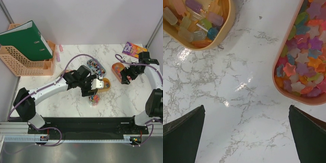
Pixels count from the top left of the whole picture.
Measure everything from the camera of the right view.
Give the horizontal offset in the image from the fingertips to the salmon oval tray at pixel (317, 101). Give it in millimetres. 107 mm to the right.
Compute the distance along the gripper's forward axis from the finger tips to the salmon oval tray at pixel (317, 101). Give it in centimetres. ~5.2 cm.
